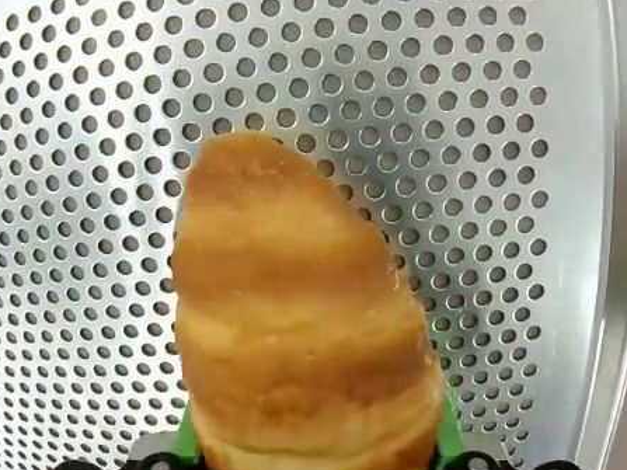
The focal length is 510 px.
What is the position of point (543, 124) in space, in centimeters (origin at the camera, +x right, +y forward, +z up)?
(6.0, 12.2, 2.9)

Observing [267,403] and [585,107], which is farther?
[585,107]

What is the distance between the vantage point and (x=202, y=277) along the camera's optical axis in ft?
0.326

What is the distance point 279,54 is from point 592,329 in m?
0.122

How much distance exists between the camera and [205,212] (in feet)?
0.333

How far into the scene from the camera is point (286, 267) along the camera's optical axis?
0.096m

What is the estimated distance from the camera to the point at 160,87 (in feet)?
0.408

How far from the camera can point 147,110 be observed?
126mm

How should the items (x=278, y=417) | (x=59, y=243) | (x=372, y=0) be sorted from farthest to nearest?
1. (x=59, y=243)
2. (x=372, y=0)
3. (x=278, y=417)

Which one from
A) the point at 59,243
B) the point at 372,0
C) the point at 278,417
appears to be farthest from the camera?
the point at 59,243

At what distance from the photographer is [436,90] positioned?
4.75 inches

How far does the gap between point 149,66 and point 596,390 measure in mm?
167

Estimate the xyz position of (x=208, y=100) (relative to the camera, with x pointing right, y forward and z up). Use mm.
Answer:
(-27, 125, 35)

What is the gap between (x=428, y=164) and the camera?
12.7 centimetres

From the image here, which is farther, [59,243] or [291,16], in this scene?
[59,243]

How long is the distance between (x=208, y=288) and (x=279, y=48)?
6.1 cm

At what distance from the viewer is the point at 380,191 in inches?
5.17

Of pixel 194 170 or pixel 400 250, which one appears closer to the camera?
pixel 194 170

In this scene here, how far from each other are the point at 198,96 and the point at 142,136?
0.061 ft

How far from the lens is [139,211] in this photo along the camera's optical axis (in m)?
0.137

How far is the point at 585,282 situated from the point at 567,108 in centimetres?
5.2

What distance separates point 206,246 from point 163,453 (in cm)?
4.8

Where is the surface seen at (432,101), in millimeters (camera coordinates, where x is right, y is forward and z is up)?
(30, 122, 33)
